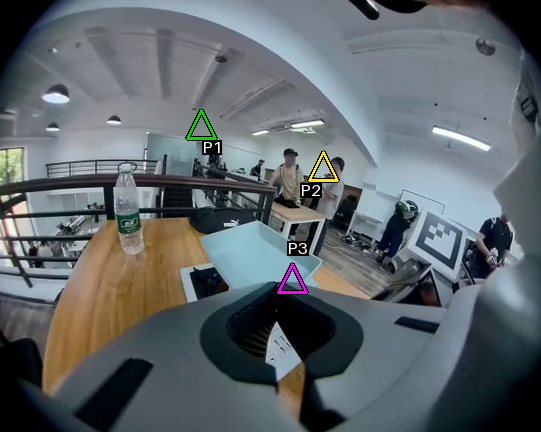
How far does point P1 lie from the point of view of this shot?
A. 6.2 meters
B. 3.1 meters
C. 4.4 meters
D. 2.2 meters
C

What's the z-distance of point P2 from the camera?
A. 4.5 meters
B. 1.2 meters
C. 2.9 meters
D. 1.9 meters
A

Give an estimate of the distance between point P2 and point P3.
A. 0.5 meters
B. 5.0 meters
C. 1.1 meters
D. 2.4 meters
B

